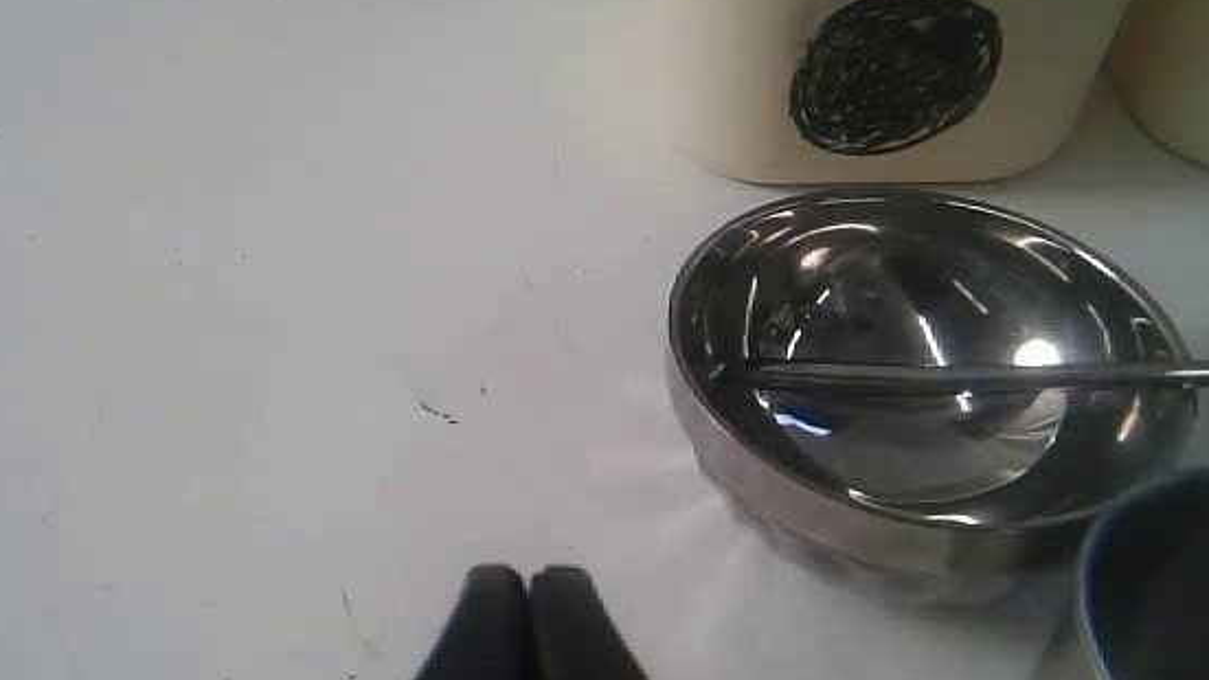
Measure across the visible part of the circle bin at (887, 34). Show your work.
True span: about 14.6 cm
Edges: (659, 31), (1113, 31)
Span in pixels = 1113 - 659 = 454 px
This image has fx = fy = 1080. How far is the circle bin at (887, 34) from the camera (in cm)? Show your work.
Distance from the camera = focal length * true span / span in pixels = 1080 * 14.6 / 454 = 34.7 cm
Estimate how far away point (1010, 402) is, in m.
0.26
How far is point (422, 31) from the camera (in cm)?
51.6
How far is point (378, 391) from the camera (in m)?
0.33
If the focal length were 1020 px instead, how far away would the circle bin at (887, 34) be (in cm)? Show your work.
Distance from the camera = focal length * true span / span in pixels = 1020 * 14.6 / 454 = 32.8 cm
